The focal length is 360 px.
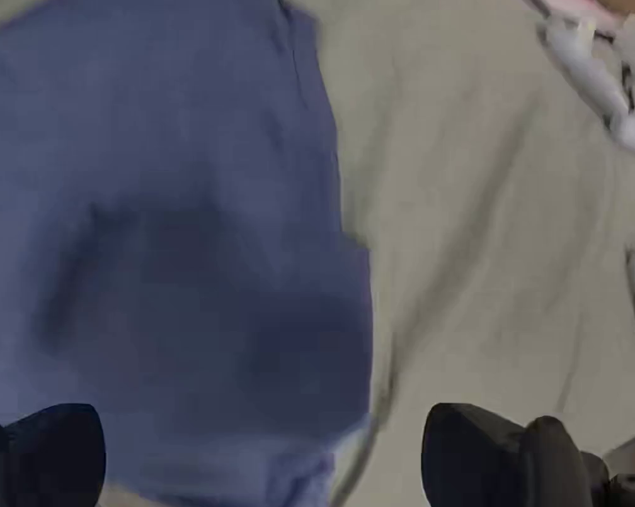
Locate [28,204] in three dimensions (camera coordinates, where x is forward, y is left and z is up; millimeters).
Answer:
(205, 214, 38)

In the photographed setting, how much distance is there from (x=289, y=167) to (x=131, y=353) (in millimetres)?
139

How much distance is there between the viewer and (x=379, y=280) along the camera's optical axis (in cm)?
18.0

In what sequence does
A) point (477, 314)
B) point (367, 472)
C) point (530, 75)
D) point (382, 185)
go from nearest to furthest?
point (367, 472)
point (477, 314)
point (382, 185)
point (530, 75)

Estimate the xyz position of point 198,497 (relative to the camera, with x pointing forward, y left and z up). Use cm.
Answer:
(13.4, 5.1, -11.4)

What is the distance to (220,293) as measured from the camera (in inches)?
7.20

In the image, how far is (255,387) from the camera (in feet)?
0.58

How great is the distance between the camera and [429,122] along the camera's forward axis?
228mm

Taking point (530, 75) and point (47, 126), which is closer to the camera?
point (47, 126)

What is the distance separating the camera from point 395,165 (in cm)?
21.0

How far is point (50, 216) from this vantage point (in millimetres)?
204

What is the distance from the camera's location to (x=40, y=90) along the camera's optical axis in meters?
0.24

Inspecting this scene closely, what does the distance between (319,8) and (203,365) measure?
30.2cm

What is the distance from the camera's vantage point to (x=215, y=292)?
183 mm

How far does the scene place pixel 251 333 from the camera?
187 millimetres

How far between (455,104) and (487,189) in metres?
0.07

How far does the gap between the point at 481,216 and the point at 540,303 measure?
0.202ft

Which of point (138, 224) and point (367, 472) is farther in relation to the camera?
point (138, 224)

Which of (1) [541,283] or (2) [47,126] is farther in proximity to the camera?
(2) [47,126]

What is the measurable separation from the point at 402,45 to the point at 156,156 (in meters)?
0.21

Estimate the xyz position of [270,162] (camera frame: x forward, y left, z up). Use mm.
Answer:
(199, 26, 52)

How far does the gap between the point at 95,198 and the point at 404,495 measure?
10.25 inches

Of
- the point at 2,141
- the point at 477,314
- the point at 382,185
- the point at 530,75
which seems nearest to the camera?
the point at 477,314
